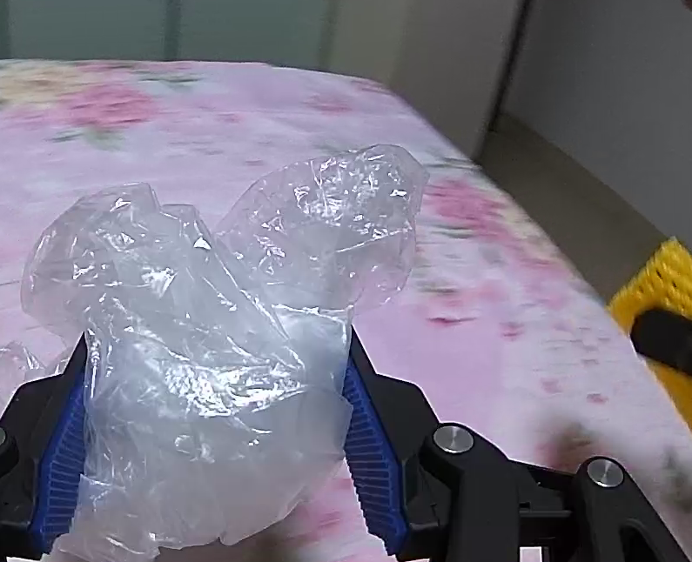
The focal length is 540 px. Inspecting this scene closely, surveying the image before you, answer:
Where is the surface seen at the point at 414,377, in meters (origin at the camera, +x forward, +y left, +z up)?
(0.266, -0.035, -0.048)

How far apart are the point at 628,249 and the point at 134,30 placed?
1.882m

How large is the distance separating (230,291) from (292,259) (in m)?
0.016

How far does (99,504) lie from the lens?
0.085 meters

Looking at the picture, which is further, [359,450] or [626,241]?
[626,241]

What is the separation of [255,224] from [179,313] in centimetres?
2.9

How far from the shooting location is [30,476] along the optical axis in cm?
6.5

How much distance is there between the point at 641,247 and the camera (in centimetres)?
196.7

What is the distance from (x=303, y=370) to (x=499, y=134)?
2603 millimetres

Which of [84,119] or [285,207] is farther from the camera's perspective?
[84,119]

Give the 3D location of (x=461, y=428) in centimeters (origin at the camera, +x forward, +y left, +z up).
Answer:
(8.7, -2.0, -2.5)

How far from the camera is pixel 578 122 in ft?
7.131

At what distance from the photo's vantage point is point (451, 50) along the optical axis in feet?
3.448

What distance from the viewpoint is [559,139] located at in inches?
90.27

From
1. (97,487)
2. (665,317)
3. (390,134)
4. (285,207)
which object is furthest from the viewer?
(390,134)

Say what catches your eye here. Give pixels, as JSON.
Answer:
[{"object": "crumpled clear plastic bag", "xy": [214, 324]}]

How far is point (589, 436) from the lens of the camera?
252 millimetres

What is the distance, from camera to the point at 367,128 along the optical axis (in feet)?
1.559
